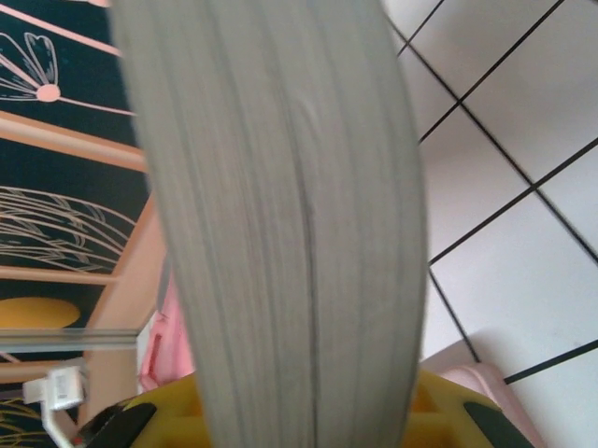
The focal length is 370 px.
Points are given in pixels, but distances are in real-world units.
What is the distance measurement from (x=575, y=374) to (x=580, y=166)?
0.129 m

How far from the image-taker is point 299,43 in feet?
0.192

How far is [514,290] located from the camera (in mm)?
254

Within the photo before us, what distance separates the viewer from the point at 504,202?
0.269 metres

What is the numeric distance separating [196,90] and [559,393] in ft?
0.894

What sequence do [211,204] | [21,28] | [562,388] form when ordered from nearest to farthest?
[211,204] → [562,388] → [21,28]

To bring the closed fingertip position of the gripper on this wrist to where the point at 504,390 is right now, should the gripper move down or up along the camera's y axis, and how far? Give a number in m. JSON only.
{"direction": "down", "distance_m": 0.073}

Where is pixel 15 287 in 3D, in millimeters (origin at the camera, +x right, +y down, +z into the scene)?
(-562, 119, 725)

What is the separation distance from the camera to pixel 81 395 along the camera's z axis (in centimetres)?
34.0

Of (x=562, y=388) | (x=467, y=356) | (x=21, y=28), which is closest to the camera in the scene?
(x=562, y=388)

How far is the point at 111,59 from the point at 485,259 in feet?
1.488

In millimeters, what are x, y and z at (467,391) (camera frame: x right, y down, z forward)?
(30, 29, 65)

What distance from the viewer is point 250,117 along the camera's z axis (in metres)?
0.055

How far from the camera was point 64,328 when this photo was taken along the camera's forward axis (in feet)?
2.924

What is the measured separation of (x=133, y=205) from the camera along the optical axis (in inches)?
24.93

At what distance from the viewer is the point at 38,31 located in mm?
392

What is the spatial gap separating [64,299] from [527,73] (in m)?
0.901

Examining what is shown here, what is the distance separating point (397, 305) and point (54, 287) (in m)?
0.879

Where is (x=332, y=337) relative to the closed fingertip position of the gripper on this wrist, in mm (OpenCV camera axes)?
(3, -18, -36)

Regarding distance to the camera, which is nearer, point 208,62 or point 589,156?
point 208,62

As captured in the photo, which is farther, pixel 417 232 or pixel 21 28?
pixel 21 28

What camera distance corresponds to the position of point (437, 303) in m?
0.298

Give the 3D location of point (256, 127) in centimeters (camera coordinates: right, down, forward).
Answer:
(-0.6, -1.5, 5.5)

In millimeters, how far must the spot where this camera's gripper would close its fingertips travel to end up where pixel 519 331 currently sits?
216

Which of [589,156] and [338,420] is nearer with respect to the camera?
[338,420]

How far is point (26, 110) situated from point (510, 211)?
54.5 cm

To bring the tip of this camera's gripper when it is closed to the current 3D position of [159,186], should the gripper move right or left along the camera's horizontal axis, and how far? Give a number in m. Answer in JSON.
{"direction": "left", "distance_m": 0.022}
